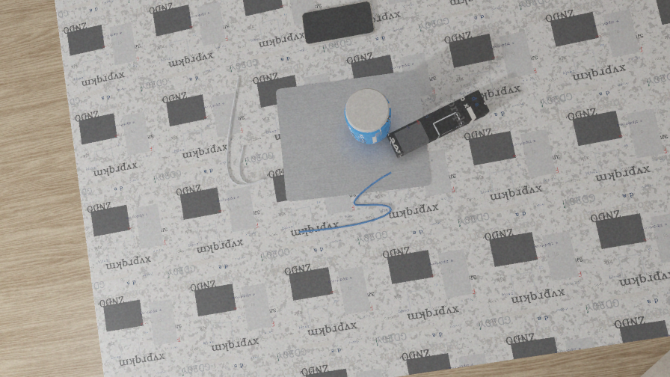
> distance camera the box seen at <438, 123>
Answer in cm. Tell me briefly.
92.3 centimeters, roughly.
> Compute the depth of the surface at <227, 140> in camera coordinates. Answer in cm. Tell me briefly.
About 100.4 centimeters from the camera.
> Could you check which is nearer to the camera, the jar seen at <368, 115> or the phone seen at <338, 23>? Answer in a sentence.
That's the jar.
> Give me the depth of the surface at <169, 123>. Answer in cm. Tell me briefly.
102.5 centimeters, roughly.
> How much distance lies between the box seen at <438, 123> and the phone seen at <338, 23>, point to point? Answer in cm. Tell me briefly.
Best guess: 29.1 centimeters.
